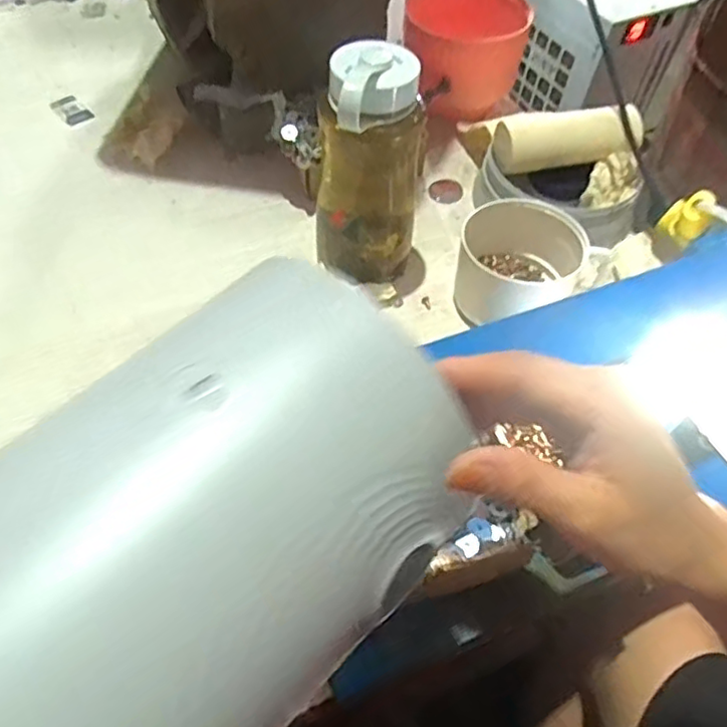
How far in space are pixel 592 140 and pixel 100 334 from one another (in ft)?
1.68

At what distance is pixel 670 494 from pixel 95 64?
856 millimetres

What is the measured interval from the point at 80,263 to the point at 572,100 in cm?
147.8

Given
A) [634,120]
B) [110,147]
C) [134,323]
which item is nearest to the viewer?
[134,323]

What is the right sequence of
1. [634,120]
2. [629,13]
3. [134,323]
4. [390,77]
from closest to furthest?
[390,77], [134,323], [634,120], [629,13]

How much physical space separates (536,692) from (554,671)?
0.05 m

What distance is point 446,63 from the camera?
2.441 ft

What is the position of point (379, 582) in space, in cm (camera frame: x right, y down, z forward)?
(0.6, 8.4, 24.6)

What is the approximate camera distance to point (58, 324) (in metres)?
0.58

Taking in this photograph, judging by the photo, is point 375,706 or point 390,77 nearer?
point 390,77

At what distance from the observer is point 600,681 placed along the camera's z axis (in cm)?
61.7

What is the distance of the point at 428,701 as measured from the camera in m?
1.03

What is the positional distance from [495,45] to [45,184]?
0.52 metres

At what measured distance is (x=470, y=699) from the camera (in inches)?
40.33

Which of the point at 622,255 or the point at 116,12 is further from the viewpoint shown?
the point at 116,12

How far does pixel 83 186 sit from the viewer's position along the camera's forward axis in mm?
689

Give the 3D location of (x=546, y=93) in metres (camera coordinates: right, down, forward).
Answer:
(0.498, -0.733, 1.741)

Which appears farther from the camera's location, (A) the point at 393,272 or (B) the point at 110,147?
(B) the point at 110,147

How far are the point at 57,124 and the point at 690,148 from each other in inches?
40.27

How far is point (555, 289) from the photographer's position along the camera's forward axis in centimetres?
56.4

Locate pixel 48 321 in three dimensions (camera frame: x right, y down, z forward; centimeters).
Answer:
(-28.6, -3.8, 58.2)

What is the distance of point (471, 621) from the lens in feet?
3.42

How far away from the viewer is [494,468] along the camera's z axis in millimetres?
232
